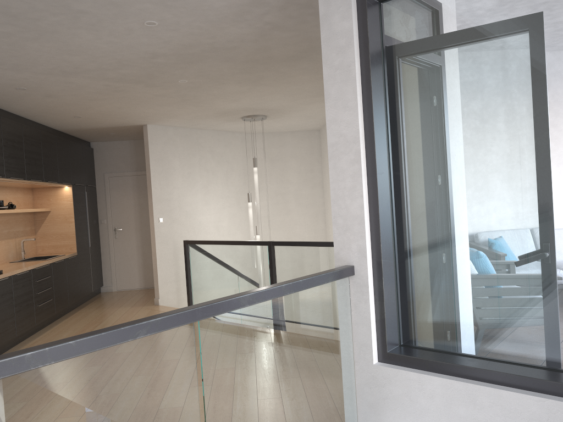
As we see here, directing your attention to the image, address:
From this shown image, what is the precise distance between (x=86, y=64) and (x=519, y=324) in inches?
147

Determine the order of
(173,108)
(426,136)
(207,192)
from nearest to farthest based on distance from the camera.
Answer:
(426,136), (173,108), (207,192)

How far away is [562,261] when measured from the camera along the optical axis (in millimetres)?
2036

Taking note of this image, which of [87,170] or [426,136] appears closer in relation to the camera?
[426,136]

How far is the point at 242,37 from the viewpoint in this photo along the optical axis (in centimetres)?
366

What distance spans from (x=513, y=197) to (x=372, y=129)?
0.73 meters

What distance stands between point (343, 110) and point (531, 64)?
0.86m

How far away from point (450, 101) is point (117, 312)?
5934mm

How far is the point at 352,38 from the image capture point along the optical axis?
2.44 meters

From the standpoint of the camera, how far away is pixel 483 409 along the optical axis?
6.95 ft

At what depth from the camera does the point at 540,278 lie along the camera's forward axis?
2.09 meters

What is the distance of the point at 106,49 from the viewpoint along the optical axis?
3737 mm

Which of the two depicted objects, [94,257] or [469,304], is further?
[94,257]

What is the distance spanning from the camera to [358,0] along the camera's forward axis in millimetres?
2450

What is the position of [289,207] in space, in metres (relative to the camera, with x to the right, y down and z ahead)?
(0.15, -0.06, 8.99)

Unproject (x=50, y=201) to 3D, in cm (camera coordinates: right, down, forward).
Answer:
(-355, -14, 750)

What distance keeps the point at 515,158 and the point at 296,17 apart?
1.87 m

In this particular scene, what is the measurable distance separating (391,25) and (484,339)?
1.60 meters

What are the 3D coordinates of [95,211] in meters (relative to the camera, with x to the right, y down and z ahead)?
(-3.28, 0.00, 8.60)

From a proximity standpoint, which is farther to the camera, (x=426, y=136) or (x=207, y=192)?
(x=207, y=192)

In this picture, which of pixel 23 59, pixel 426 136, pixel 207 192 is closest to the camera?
pixel 426 136

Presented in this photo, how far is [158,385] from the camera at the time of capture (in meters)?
1.63

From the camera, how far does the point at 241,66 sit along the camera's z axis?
4.46m
